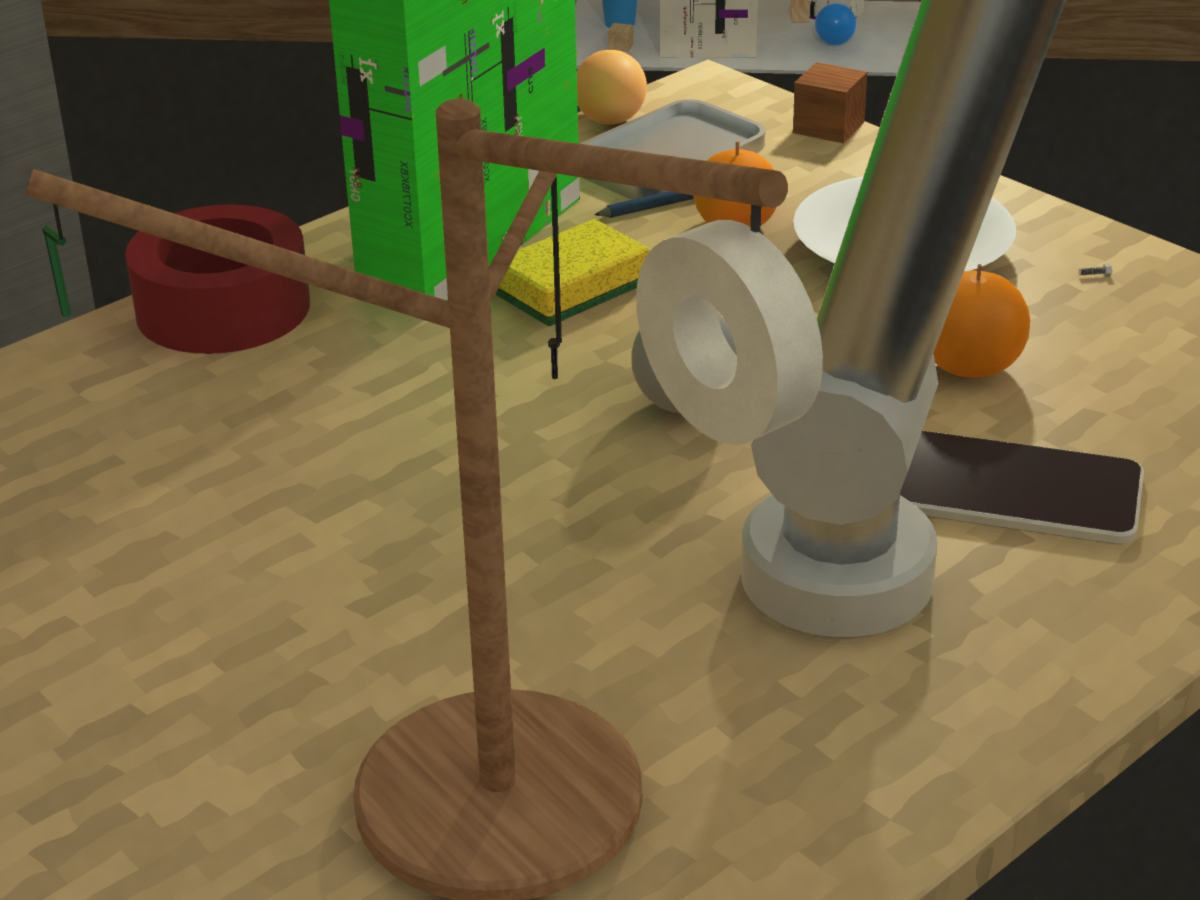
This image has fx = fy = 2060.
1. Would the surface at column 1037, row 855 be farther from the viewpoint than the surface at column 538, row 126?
Yes.
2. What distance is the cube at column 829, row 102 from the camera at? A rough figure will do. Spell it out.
One hundred fifty-five centimetres.
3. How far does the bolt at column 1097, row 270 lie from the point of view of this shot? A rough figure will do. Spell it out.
One hundred thirty-nine centimetres.
